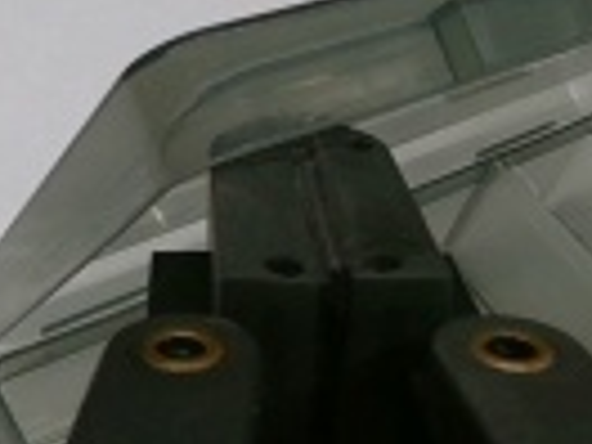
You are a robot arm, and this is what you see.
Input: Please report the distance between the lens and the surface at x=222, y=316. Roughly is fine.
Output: It's about 8 cm away.
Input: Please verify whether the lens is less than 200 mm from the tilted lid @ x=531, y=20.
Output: yep
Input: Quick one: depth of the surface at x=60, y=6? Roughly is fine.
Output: It's roughly 33 cm from the lens.
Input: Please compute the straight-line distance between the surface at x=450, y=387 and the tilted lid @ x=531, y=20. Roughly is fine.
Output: Roughly 4 cm.
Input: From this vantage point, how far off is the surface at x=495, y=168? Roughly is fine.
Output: The camera is 27 cm from the surface at x=495, y=168.
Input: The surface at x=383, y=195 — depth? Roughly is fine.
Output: Roughly 9 cm from the viewpoint.
